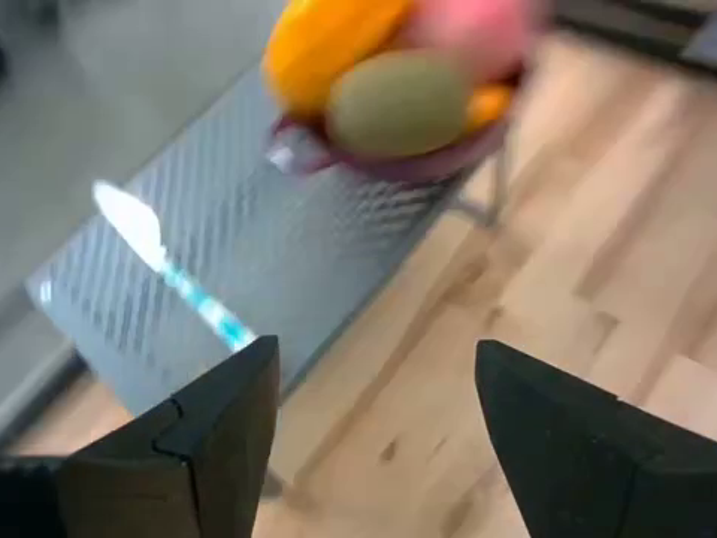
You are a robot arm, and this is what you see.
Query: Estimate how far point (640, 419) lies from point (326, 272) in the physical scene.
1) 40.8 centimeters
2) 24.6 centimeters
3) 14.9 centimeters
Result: 2) 24.6 centimeters
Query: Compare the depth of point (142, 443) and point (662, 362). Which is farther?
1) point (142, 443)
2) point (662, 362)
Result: 2) point (662, 362)
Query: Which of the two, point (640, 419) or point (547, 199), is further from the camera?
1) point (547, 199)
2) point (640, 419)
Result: 1) point (547, 199)
